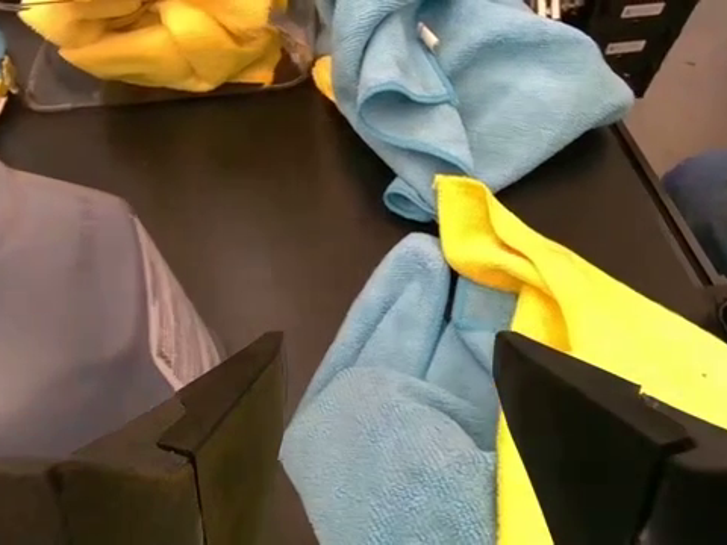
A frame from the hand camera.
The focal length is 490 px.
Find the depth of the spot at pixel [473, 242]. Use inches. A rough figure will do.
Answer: 10 inches.
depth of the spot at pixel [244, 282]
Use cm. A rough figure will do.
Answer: 28 centimeters.
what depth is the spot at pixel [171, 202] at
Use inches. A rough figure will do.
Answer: 13 inches.
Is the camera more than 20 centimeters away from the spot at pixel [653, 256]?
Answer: Yes.
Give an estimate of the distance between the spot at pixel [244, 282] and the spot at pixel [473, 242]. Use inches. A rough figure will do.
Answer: 5 inches.
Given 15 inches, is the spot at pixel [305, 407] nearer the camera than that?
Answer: Yes.
